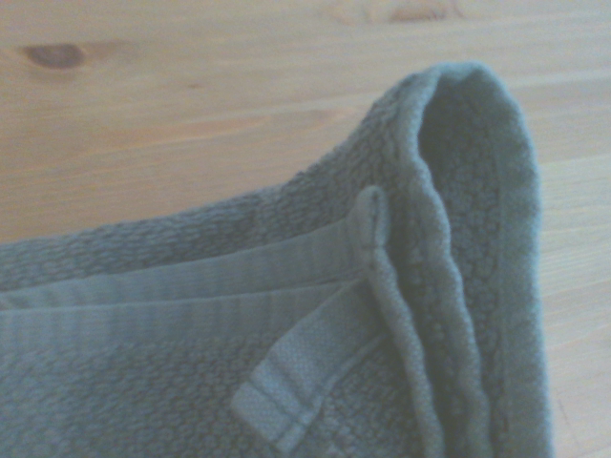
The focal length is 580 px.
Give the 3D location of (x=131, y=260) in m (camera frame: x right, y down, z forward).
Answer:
(-0.066, 0.009, 0.224)

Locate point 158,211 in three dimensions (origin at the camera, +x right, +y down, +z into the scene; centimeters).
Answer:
(-6.4, -1.1, 25.5)

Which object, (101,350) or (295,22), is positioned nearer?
(101,350)

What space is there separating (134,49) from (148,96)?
0.025 metres

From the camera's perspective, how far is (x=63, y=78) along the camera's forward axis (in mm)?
264

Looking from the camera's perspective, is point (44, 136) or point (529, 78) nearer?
point (44, 136)

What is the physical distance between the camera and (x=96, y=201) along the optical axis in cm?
25.0

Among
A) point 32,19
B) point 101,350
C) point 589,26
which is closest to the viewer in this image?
point 101,350

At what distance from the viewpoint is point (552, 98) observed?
1.072 feet

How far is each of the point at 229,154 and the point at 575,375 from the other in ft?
0.643

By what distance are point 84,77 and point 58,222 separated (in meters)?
0.071

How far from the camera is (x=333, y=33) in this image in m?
0.302

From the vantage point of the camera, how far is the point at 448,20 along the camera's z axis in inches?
12.64

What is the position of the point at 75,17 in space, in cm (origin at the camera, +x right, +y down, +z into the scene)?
(-10.5, -10.2, 27.1)

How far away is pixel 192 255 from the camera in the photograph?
228 millimetres

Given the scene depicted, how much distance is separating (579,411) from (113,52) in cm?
27.6

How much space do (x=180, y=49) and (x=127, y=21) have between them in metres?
0.027

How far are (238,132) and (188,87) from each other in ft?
0.105

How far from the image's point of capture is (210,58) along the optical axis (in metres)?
0.283

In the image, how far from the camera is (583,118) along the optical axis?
328 mm

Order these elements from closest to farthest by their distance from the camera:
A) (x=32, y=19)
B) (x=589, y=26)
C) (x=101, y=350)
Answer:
(x=101, y=350)
(x=32, y=19)
(x=589, y=26)

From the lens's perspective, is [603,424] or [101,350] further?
[603,424]

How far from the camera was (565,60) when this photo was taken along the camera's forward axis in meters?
0.333
